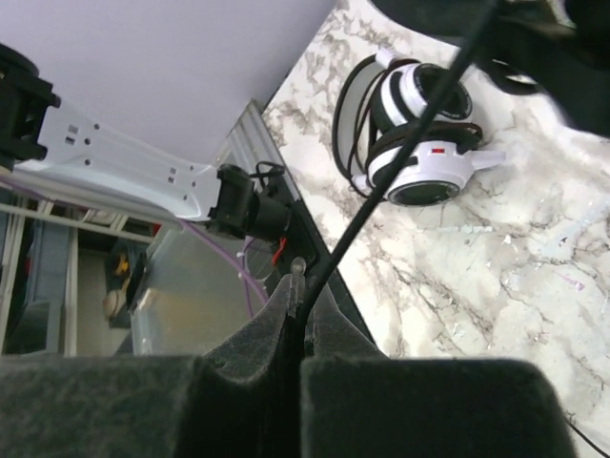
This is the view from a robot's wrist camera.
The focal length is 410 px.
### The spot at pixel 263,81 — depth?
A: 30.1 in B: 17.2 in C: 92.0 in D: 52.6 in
A

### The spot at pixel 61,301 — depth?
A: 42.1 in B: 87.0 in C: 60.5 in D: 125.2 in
B

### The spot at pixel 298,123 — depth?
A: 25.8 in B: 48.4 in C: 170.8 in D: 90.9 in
A

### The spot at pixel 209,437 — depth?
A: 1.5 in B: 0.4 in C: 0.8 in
A

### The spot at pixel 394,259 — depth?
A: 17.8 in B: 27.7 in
A

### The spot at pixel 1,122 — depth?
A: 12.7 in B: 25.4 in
A

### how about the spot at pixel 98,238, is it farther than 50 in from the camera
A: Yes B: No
A

